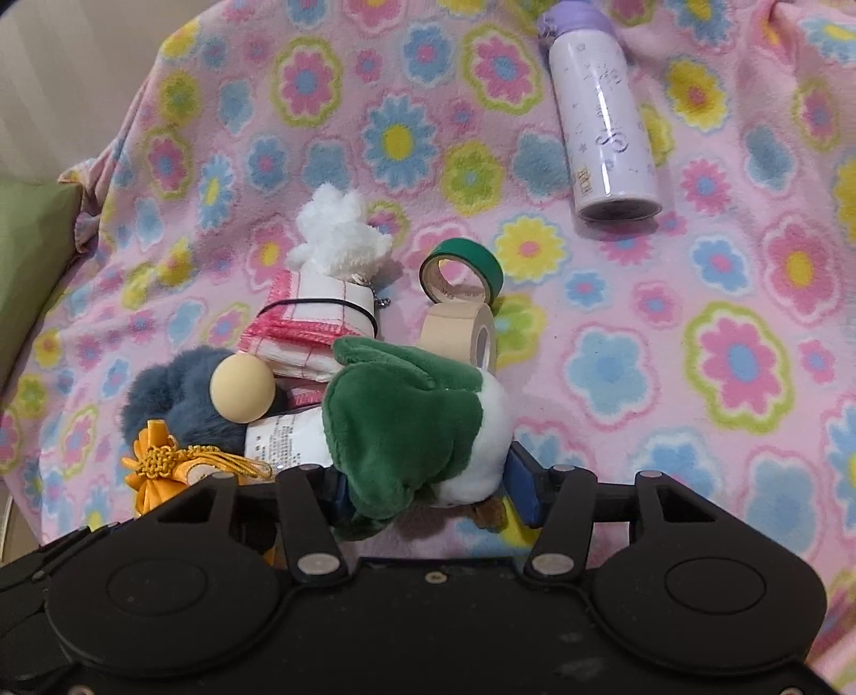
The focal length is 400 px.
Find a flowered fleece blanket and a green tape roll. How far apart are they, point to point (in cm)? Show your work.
Flowered fleece blanket: pixel (688, 344), depth ≈ 18.5 cm
Green tape roll: pixel (465, 252), depth ≈ 21.5 cm
Difference in the image plane ≈ 12.9 cm
Depth difference = 21.5 - 18.5 = 3.0 cm
Distance = √(difference in the image plane² + depth difference²) = √(12.9² + 3.0²) = 13.2 cm
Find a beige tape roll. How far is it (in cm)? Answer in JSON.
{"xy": [459, 331], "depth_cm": 18.0}
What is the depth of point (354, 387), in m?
0.110
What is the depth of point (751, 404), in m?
0.151
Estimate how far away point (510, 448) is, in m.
0.125
